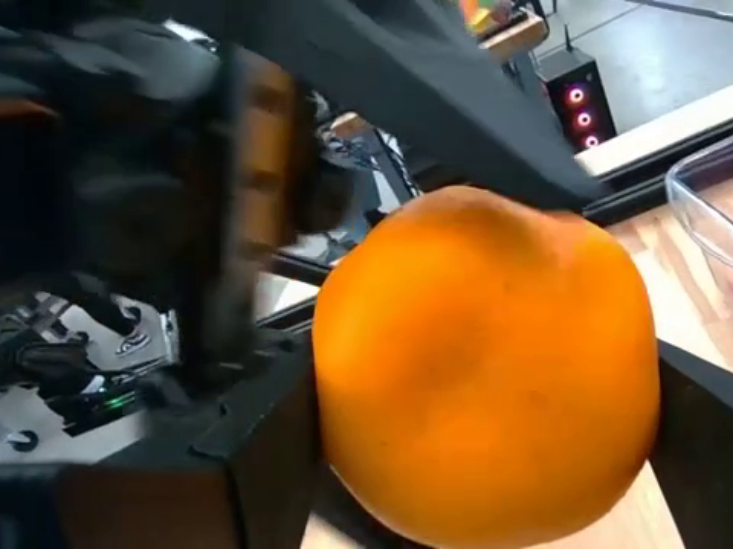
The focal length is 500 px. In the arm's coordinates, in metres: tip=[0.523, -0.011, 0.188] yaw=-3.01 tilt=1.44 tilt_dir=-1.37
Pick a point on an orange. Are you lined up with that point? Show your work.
Orange: pixel (486, 366)
Where the gripper would land if lowered vertically: (485, 355)
Offset right in the picture ≈ 0.005 m
Offset up in the picture ≈ -0.019 m
Picture right, in the arm's axes = (cos(yaw), sin(yaw)) = (cos(-3.01), sin(-3.01)) = (-0.991, -0.131)
Picture up, in the arm's axes = (-sin(yaw), cos(yaw)) = (0.131, -0.991)
Move = offset right · picture right + offset up · picture up = 0.005 · (-0.991, -0.131) + (-0.019) · (0.131, -0.991) = (-0.007, 0.018) m
Goal = tip + move = (0.523, -0.011) + (-0.007, 0.018) = (0.516, 0.007) m
Length of the move = √((-0.007)² + 0.018²) = 0.019 m
Lined up (within 0.02 m)? 0.019 < 0.02, so yes
